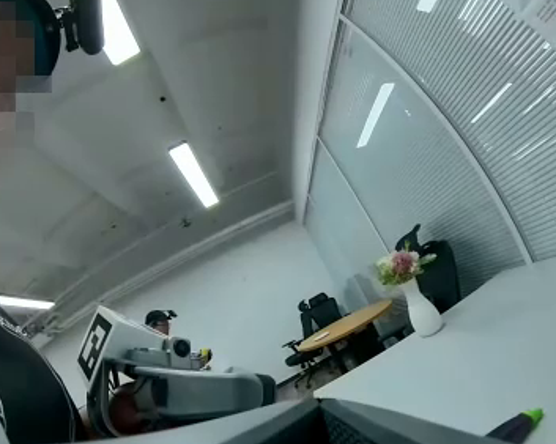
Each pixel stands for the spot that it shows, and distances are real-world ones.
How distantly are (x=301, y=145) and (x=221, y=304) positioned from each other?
3.019 metres

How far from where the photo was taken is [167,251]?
4540mm

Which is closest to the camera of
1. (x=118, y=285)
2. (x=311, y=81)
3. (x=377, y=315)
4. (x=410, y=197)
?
(x=410, y=197)

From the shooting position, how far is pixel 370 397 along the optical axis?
46.8 cm

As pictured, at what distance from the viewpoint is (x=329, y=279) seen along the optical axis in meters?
4.249

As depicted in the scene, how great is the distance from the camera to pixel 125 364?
163 mm

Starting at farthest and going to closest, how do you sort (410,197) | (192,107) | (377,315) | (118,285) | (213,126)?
(118,285) → (213,126) → (192,107) → (377,315) → (410,197)

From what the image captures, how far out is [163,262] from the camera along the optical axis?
4034 millimetres

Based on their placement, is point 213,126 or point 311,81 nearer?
point 311,81

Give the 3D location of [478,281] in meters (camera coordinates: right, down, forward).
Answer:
(1.071, 0.266, 0.977)

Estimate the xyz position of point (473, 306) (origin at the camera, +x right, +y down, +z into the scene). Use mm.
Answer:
(708, 275, 646)

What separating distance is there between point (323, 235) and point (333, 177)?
1.337m

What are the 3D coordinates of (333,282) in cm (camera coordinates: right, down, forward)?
(100.6, 110.3, 421.4)

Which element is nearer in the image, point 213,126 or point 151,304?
point 213,126

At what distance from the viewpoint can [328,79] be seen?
1787mm

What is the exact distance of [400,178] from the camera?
4.668 feet

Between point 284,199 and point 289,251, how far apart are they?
3.478 ft

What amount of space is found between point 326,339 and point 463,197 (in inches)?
57.05

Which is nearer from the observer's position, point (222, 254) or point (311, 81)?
point (311, 81)

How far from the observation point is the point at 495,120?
27.51 inches

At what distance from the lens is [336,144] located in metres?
2.138

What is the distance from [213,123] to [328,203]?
78.49 inches

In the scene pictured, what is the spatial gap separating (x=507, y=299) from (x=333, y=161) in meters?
1.976
